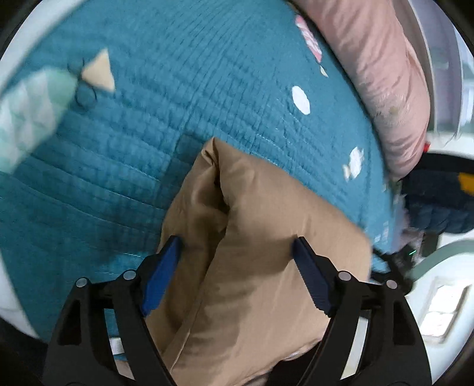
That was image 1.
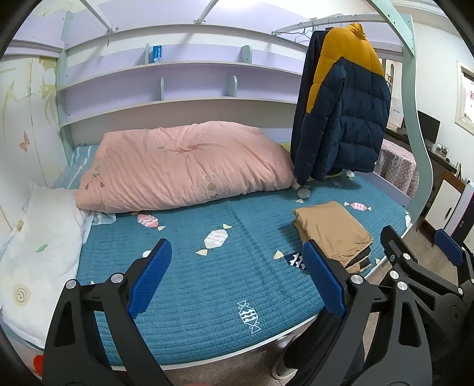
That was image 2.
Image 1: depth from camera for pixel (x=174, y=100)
~11.5 centimeters.
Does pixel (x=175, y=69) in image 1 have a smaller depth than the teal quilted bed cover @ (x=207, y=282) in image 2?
Yes.
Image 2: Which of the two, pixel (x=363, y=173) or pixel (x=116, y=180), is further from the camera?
Pixel (x=363, y=173).
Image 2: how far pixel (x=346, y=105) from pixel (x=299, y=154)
~31.9 centimeters.
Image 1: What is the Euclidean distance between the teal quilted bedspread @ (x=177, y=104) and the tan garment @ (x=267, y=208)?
~9.6 centimeters.
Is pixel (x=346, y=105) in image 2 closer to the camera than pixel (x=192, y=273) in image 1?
No.
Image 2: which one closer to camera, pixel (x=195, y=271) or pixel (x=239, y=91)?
Pixel (x=195, y=271).
